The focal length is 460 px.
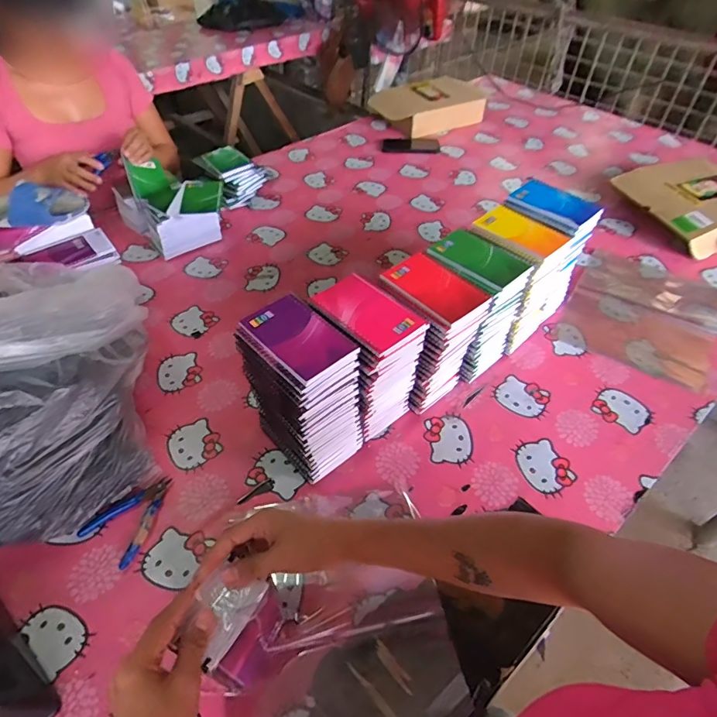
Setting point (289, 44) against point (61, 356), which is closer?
point (61, 356)

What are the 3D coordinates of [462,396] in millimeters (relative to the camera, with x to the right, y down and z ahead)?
(177, 65, 781)

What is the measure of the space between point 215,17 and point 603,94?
1831 mm

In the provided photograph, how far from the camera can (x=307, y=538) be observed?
46.0 cm

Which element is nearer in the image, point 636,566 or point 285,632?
point 636,566

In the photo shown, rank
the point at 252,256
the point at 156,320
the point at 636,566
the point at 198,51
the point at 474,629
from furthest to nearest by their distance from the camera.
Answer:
the point at 198,51, the point at 252,256, the point at 156,320, the point at 474,629, the point at 636,566

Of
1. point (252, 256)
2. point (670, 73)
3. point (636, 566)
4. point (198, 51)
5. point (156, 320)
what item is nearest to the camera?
point (636, 566)

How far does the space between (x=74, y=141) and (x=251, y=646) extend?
1.181 m

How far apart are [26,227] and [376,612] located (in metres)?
0.838

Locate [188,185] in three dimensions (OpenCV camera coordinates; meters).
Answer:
(-0.373, -0.380, 1.012)

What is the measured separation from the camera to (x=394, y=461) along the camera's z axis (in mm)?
690

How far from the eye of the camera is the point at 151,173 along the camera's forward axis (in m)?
1.066

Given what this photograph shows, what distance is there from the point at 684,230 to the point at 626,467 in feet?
2.566

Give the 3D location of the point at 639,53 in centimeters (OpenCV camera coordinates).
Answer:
(97.1, -105.1, 158.9)

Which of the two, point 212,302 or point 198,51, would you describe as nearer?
point 212,302

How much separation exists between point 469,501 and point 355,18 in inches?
90.01

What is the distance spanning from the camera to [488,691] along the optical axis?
50.7cm

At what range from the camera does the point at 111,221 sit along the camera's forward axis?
1111mm

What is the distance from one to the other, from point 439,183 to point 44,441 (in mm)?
1107

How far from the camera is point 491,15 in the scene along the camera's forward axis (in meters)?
1.777

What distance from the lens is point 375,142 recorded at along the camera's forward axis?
1421 millimetres

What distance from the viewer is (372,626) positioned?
54.6 centimetres

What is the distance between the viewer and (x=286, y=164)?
131.6 cm
